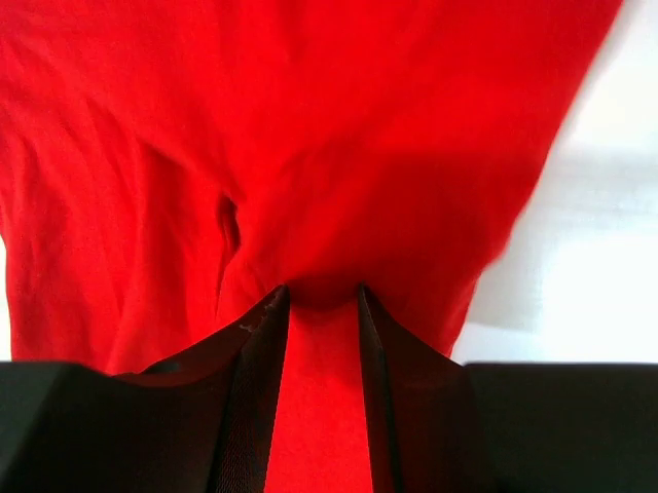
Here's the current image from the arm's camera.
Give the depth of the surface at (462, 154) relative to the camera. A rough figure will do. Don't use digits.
one hundred sixteen millimetres
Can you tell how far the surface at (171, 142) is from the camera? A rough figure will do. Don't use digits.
one hundred thirty-eight millimetres
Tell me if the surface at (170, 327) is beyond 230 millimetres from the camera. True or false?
false
